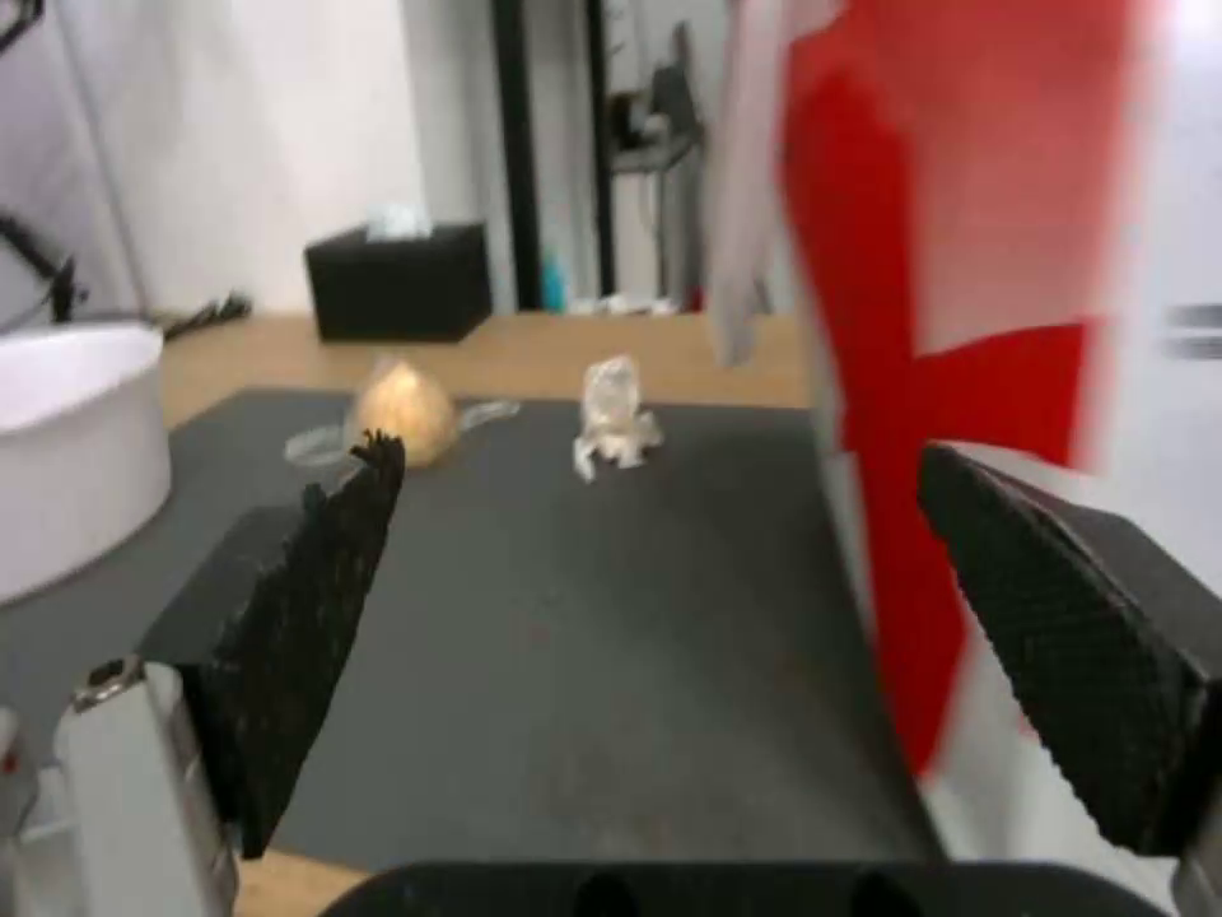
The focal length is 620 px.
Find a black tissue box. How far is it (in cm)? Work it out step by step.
Position in the image: (396, 288)
Endpoints: (313, 286), (488, 282)
Span in the image = sqrt((488 - 313)**2 + (286 - 282)**2) = 175 px
True span ~ 21.9 cm
Distance = focal length * true span / span in the image = 620 * 21.9 / 175 = 77.6 cm
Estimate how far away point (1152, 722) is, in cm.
7.4
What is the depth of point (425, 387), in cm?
51.7
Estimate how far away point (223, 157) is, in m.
0.896
